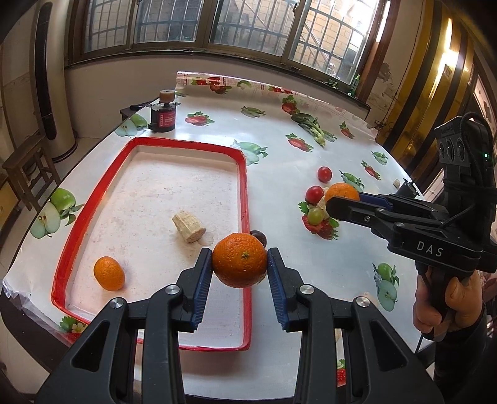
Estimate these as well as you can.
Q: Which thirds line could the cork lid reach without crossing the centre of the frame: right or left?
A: left
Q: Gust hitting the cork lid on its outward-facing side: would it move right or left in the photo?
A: right
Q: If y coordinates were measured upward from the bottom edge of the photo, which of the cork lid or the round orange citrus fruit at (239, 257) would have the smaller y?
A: the round orange citrus fruit
